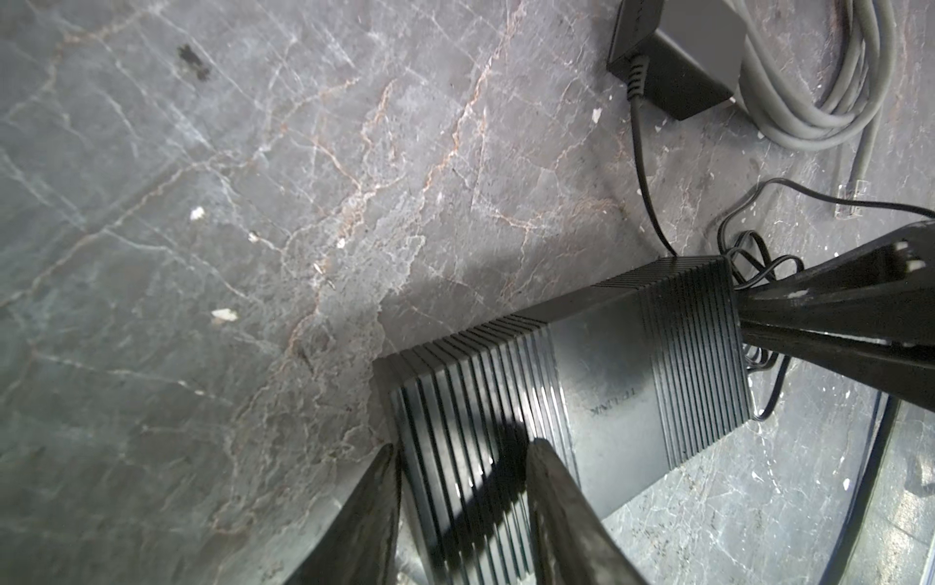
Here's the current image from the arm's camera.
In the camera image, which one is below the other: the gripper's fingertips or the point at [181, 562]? the point at [181, 562]
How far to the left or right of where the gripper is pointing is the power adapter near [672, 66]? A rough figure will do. 9 cm to the right
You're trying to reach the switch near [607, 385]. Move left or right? right
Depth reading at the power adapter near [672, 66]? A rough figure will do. 13 cm
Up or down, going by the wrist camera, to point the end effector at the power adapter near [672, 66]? up
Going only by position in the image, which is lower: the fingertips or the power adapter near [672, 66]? the fingertips
